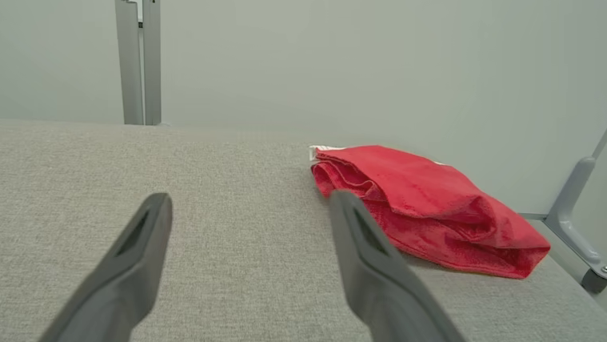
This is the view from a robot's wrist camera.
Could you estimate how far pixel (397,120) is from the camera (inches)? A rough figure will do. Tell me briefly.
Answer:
From where the picture was taken, pixel (397,120) is about 34 inches away.
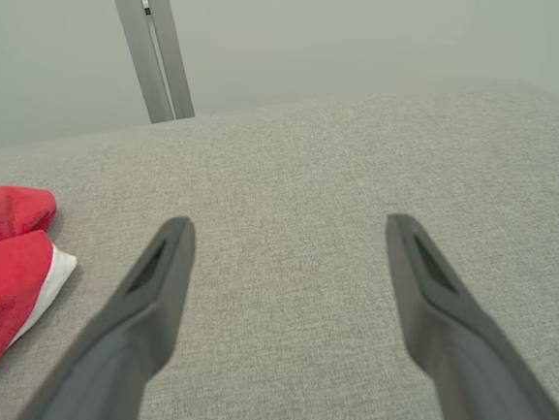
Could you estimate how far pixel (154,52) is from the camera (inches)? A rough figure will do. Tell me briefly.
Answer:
From where the picture was taken, pixel (154,52) is about 28 inches away.
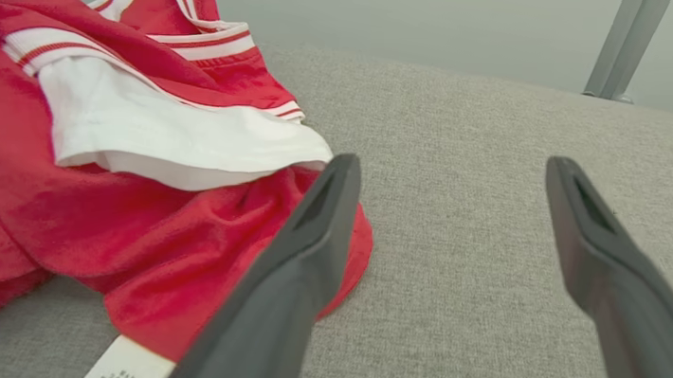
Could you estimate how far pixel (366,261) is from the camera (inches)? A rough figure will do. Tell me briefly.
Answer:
From where the picture was taken, pixel (366,261) is about 9 inches away.
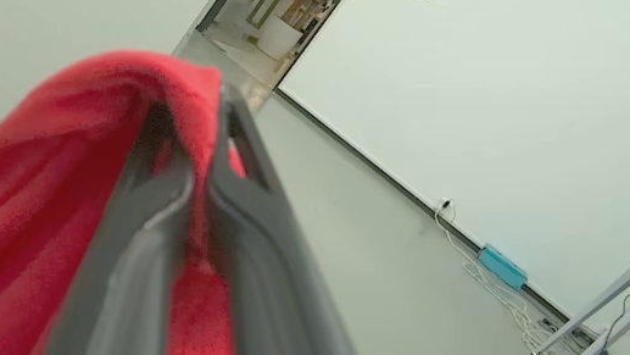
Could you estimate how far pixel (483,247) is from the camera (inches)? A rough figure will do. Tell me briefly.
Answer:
From where the picture was taken, pixel (483,247) is about 161 inches away.
